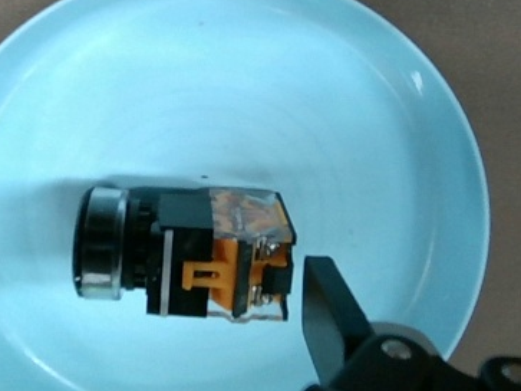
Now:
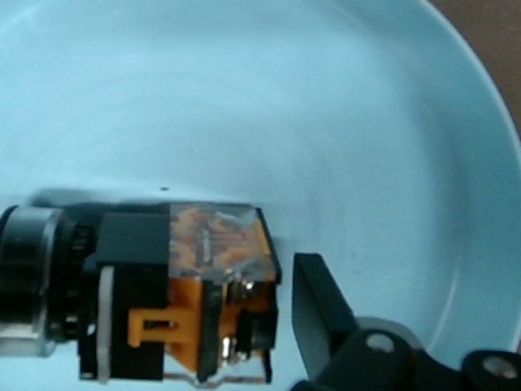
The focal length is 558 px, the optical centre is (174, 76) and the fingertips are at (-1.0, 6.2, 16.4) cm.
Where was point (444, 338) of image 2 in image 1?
[421, 299]
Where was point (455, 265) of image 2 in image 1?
[430, 242]
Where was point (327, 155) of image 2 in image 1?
[331, 153]
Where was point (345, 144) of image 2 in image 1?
[345, 144]
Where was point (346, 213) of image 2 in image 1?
[346, 197]
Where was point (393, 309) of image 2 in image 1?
[383, 276]
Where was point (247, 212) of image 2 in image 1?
[269, 195]
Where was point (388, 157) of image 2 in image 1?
[378, 155]
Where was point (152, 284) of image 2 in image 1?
[201, 243]
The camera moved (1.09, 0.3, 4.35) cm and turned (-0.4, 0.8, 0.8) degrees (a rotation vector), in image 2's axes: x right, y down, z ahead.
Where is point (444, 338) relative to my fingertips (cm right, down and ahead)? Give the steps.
In image 1: (421, 299)
Lens distortion: small
Corrected for the turn = (421, 299) rotated by (0.4, -0.8, -0.8) degrees = (414, 290)
Disparity in y = 290 - 338 = -48 px
Pixels from centre = 290 - 76 = 214 px
Depth = (focal length · move down - pixels from centre · move ahead) / disparity = (558 · 0.3 - 214 · 4.35) / (-48) = (167.4 - 930.9) / (-48) = -763.5 / (-48) = 15.9 cm
Right of the camera = (x - centre x) · depth / focal length = (444 - 174) · 15.9 / 558 = 7.7 cm
Down from the camera = (y - centre y) · depth / focal length = (338 - 76) · 15.9 / 558 = 7.5 cm
Offset = (right, down, depth) - fingertips = (7.7, 7.5, 15.9) - (-1.0, 6.2, 16.4) = (8.7, 1.3, -0.5) cm
Would closing now pinch that exact spot? no
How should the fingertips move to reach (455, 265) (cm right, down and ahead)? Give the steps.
In image 1: (430, 242)
Lens distortion: small
Corrected for the turn = (430, 242) rotated by (0.4, -0.8, -0.8) degrees = (422, 233)
Disparity in x = 422 - 455 = -33 px
Pixels from centre = 422 - 174 = 248 px
Depth = (focal length · move right - pixels from centre · move ahead) / disparity = (558 · 1.09 - 248 · 4.35) / (-33) = (608.22 - 1078.8) / (-33) = -470.58 / (-33) = 14.3 cm
Right of the camera = (x - centre x) · depth / focal length = (455 - 174) · 14.3 / 558 = 7.2 cm
Down from the camera = (y - centre y) · depth / focal length = (265 - 76) · 14.3 / 558 = 4.8 cm
Offset = (right, down, depth) - fingertips = (7.2, 4.8, 14.3) - (-1.0, 6.2, 16.4) = (8.2, -1.4, -2.1) cm
Would closing now pinch that exact spot? no
